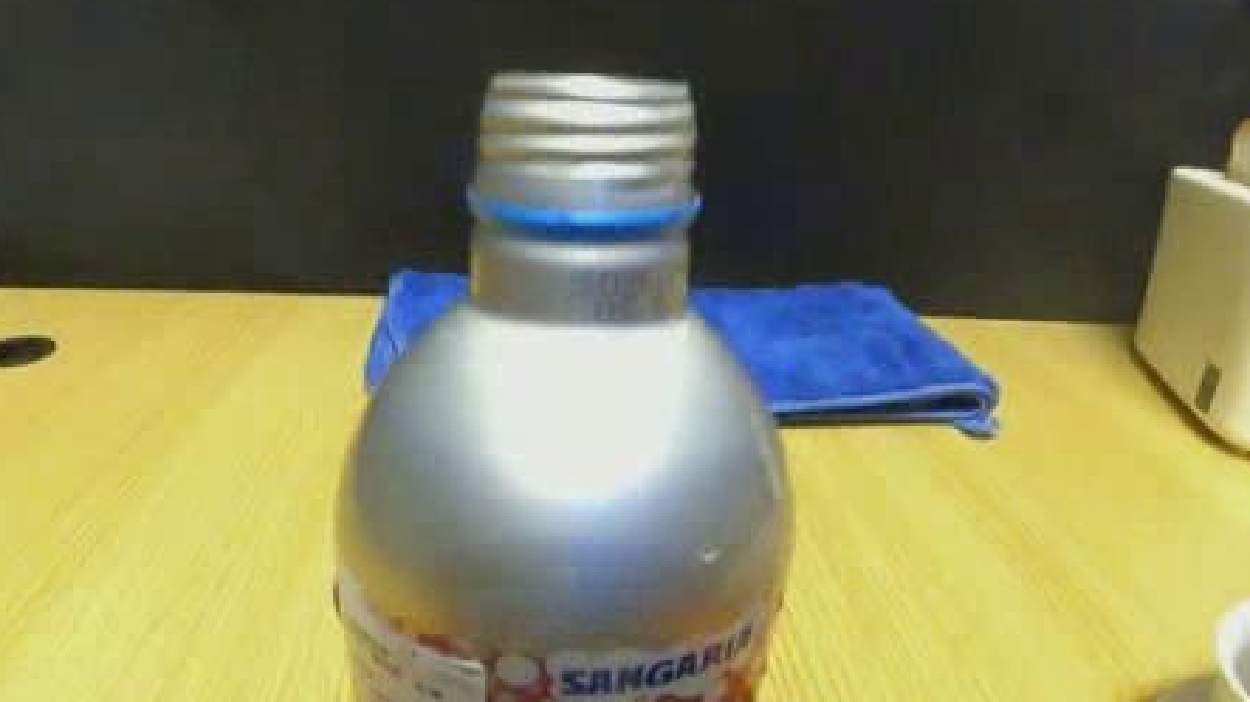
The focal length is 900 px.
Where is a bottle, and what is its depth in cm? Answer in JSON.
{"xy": [562, 520], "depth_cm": 8.8}
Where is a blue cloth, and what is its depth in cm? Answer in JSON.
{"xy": [839, 351], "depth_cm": 44.8}
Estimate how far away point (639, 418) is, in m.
0.092
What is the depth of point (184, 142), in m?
0.499
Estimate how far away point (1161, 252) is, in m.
0.515
